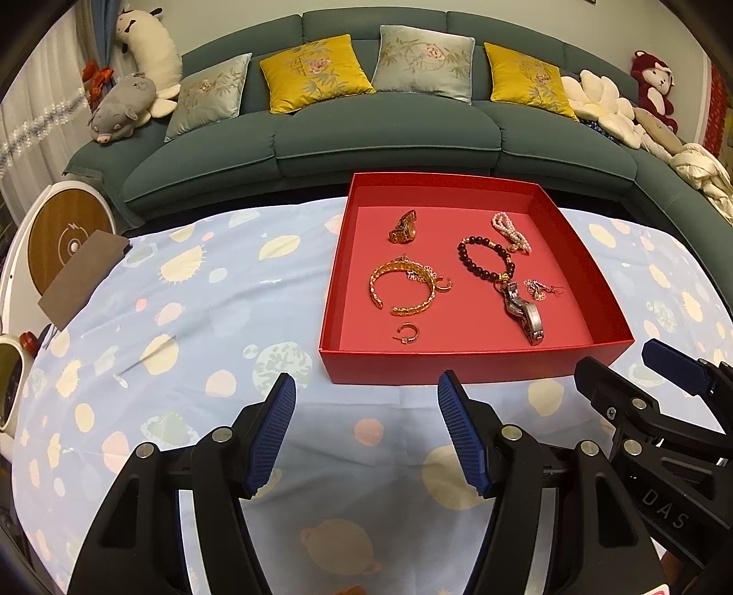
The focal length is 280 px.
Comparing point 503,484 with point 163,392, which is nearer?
point 503,484

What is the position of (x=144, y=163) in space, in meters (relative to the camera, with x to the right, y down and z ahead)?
(-0.897, -0.580, 0.763)

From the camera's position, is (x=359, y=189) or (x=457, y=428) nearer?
(x=457, y=428)

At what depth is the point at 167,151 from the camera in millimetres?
778

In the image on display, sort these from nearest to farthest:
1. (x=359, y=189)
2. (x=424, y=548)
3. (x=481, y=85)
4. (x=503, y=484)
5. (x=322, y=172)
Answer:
(x=503, y=484)
(x=424, y=548)
(x=359, y=189)
(x=322, y=172)
(x=481, y=85)

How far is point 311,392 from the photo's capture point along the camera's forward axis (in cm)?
19.9

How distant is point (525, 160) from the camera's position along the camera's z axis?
722 millimetres

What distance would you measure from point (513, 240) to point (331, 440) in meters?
0.276

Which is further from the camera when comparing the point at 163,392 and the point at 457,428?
the point at 163,392

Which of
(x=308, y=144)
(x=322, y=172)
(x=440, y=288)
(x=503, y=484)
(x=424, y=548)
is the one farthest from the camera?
(x=322, y=172)

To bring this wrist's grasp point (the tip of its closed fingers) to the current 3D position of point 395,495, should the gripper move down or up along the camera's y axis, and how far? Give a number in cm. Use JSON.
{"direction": "down", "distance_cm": 8.4}

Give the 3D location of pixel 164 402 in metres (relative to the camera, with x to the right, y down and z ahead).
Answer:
(-0.179, 0.083, 0.192)

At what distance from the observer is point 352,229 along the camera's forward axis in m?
0.305

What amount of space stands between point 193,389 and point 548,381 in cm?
29.3

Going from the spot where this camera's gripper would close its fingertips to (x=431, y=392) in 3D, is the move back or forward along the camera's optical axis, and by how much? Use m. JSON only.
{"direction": "forward", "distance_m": 0.063}

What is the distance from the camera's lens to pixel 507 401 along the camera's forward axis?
18.3 centimetres

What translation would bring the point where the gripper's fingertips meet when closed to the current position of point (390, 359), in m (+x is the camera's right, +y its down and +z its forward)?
(0.014, -0.003, 0.040)

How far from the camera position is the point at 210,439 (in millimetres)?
69

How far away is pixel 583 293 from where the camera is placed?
221mm

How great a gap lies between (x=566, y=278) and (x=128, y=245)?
65.1 centimetres

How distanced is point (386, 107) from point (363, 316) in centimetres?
85.0

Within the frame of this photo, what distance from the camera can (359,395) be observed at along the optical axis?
0.644 ft

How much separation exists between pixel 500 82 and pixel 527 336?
1.239 meters

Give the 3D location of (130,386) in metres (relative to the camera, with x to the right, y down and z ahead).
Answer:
(-0.236, 0.078, 0.200)

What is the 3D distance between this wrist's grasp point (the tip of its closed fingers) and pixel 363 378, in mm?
63

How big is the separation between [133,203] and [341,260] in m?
1.121

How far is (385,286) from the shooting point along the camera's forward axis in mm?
260
